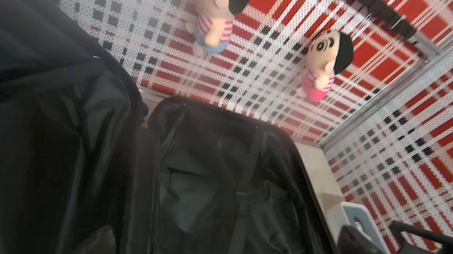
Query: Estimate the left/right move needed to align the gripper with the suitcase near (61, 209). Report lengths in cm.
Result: left: 21.4 cm
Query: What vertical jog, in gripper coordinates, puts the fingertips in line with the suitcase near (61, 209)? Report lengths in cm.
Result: down: 16.2 cm
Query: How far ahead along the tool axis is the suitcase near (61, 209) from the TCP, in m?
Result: 0.153 m
